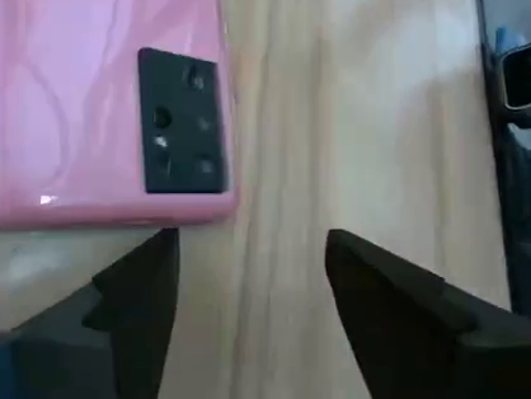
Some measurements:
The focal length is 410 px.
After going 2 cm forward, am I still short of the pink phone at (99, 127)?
no
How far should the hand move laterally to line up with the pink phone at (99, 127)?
left: 41 mm
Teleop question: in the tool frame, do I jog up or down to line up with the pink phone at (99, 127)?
up
